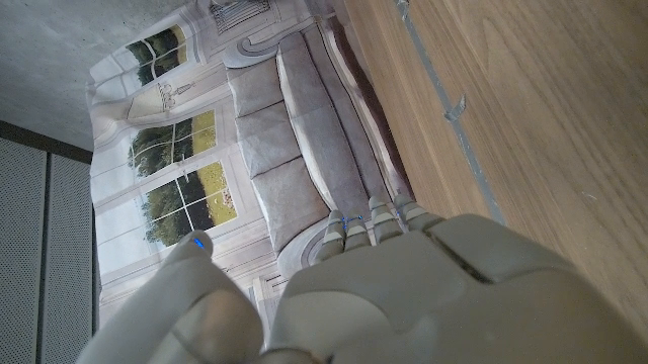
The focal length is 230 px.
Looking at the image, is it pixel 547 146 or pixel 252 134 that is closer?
pixel 547 146

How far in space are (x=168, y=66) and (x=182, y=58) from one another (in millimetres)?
55

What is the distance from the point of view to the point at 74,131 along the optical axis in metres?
1.158

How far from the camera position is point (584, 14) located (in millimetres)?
126

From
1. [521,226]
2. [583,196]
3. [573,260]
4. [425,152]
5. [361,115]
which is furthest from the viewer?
[361,115]

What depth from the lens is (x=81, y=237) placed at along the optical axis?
3.859 feet

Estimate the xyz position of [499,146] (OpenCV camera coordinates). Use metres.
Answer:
(0.175, -0.038, 0.219)

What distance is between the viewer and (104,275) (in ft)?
1.964

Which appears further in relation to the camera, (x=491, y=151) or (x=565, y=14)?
(x=491, y=151)

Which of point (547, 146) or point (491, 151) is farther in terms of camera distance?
point (491, 151)

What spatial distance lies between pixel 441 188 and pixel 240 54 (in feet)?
2.267

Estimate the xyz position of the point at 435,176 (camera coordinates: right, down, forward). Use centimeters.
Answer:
(20.1, -1.9, 38.9)

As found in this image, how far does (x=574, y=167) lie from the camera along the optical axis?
15.5 centimetres

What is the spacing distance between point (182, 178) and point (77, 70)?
2.564 ft

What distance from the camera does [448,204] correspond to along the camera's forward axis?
0.373 meters

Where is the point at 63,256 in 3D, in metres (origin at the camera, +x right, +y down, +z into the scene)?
(-1.237, 0.303, 1.090)

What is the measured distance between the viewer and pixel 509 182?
0.725 feet

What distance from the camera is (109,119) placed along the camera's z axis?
71.5 cm

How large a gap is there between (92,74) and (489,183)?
1.174 metres

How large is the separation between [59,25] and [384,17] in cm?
109.6

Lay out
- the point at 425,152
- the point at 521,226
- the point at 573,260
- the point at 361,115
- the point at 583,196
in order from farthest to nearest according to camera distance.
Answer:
the point at 361,115 → the point at 425,152 → the point at 521,226 → the point at 573,260 → the point at 583,196

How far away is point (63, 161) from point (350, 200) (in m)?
1.545

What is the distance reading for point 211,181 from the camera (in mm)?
601
